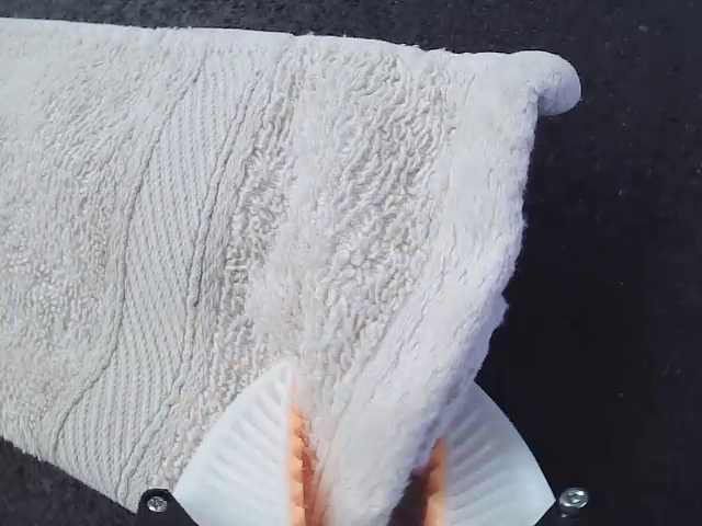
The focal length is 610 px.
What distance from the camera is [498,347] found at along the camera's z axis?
118 mm

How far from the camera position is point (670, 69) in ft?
0.395

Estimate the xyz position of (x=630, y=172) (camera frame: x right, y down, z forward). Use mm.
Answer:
(59, -23, 119)

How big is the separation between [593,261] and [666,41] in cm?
6.3

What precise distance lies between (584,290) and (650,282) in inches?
0.62

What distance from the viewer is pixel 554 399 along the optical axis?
0.372ft

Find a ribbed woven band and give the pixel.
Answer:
(166,253)

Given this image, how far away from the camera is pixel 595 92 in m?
0.123

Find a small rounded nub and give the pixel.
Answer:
(559,81)

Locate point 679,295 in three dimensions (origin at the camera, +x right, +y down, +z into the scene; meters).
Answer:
(0.068, 0.004, 0.112)

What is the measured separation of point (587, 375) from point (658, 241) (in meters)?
0.033

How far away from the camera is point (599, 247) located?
0.384ft

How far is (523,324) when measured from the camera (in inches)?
4.63

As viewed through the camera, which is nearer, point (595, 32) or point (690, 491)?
point (690, 491)

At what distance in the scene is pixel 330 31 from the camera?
5.39 inches

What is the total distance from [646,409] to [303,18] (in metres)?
0.122

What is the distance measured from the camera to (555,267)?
118 millimetres
